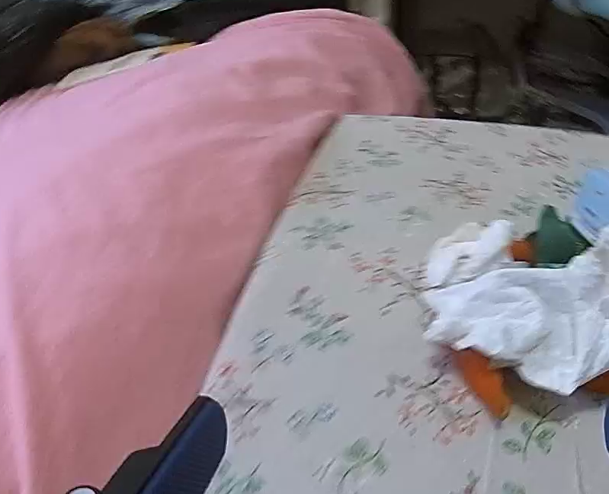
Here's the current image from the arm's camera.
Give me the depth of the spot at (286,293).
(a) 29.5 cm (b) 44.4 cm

(a)

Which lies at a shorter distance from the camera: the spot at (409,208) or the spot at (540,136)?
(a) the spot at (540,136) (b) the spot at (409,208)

(b)

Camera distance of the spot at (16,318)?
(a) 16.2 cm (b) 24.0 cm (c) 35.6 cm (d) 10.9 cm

(b)

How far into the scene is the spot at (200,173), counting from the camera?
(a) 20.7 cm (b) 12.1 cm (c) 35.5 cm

(c)

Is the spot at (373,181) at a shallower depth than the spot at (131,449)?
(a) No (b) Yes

(a)

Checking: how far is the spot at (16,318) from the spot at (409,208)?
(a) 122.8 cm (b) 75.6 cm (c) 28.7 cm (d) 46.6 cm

(c)

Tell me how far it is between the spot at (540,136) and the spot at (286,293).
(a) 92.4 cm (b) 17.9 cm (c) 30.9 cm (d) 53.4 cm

(c)

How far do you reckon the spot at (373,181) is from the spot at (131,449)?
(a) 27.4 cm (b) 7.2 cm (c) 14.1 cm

(a)

